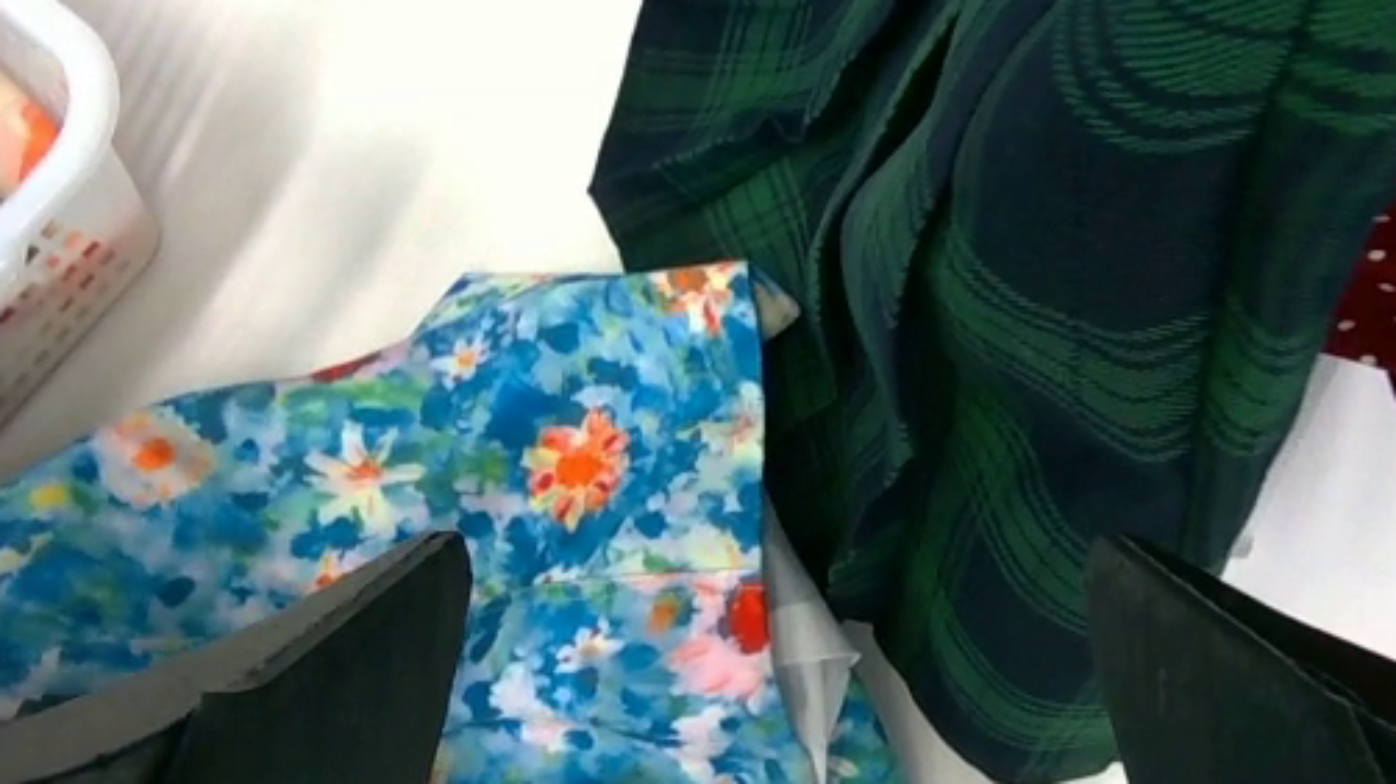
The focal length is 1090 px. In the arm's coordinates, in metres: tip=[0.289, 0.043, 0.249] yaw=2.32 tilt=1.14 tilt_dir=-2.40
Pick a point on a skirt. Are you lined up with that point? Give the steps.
Skirt: at (554, 574)
Going straight down, the gripper lands at: (779, 648)
Gap right in the picture ≈ -0.071 m
Gap up in the picture ≈ 0.024 m
Picture right, in the arm's axes = (cos(yaw), sin(yaw)) = (cos(2.32), sin(2.32)) = (-0.681, 0.732)
Picture up, in the arm's axes = (-sin(yaw), cos(yaw)) = (-0.732, -0.681)
Move = gap right × picture right + gap up × picture up = -0.071 × (-0.681, 0.732) + 0.024 × (-0.732, -0.681) = (0.031, -0.068) m
Goal = tip + move = (0.289, 0.043) + (0.031, -0.068) = (0.320, -0.025) m
Distance to move = √(0.031² + (-0.068)²) = 0.075 m
Lined up (within 0.02 m)? 0.075 ≥ 0.02, so no
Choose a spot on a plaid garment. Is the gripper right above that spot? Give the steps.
Plaid garment: at (1083, 157)
Going straight down, the gripper lands at: (779, 648)
Gap right in the picture ≈ 0.041 m
Gap up in the picture ≈ 0.050 m
Picture right, in the arm's axes = (cos(yaw), sin(yaw)) = (cos(2.32), sin(2.32)) = (-0.681, 0.732)
Picture up, in the arm's axes = (-sin(yaw), cos(yaw)) = (-0.732, -0.681)
Move = gap right × picture right + gap up × picture up = 0.041 × (-0.681, 0.732) + 0.050 × (-0.732, -0.681) = (-0.065, -0.004) m
Goal = tip + move = (0.289, 0.043) + (-0.065, -0.004) = (0.224, 0.039) m
Distance to move = √((-0.065)² + (-0.004)²) = 0.065 m
Lined up (within 0.02 m)? 0.065 ≥ 0.02, so no
